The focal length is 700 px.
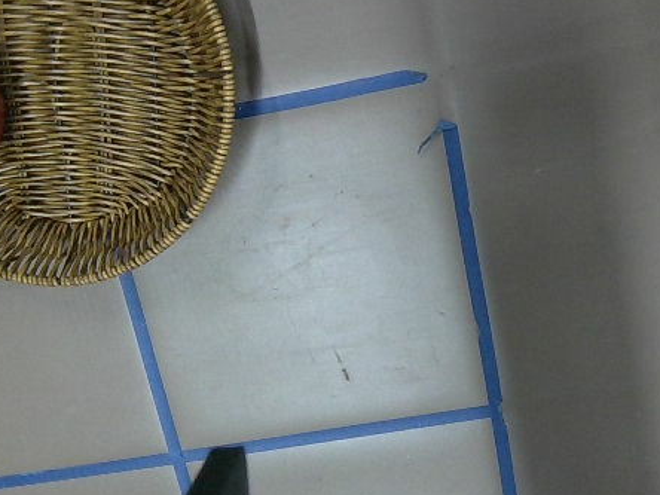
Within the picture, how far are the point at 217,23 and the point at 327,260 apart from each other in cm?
16.4

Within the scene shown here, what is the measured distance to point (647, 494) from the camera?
0.479 metres

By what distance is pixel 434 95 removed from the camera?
43.2 centimetres

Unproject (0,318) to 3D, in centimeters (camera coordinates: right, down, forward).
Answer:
(-22.9, 5.0, 51.0)

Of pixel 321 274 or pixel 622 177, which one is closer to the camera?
pixel 622 177

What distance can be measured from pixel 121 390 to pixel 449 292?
0.244 metres

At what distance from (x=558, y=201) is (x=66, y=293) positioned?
0.340m

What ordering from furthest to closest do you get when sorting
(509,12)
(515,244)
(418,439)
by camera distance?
1. (418,439)
2. (515,244)
3. (509,12)

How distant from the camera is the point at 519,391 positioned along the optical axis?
47.2 centimetres

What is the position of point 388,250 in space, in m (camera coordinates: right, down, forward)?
(0.039, 0.002, 0.461)

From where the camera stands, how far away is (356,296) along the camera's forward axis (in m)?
0.472

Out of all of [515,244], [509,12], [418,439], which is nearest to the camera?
[509,12]

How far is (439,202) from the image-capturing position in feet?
1.471

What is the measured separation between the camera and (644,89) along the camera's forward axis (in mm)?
414

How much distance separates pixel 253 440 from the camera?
50.8 cm

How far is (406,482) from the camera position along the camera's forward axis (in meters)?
0.499

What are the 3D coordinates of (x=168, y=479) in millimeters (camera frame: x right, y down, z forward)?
(-118, 171, 526)

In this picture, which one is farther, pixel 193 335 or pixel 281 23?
pixel 193 335

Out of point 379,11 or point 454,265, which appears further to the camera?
point 454,265

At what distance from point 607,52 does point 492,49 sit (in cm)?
7.0

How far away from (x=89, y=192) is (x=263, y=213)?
0.372 ft

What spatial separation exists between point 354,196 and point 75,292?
20.6 cm

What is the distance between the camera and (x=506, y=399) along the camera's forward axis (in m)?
0.475
